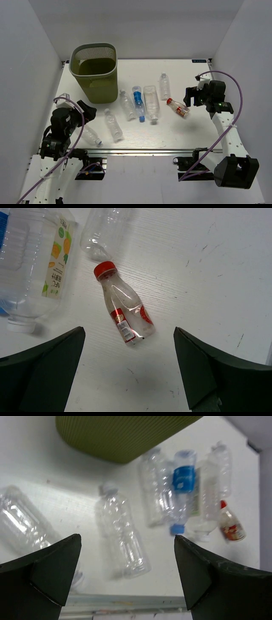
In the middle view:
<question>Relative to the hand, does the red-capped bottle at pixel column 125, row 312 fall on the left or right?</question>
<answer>Left</answer>
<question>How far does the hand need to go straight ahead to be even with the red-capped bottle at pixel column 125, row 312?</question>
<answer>~88 mm</answer>
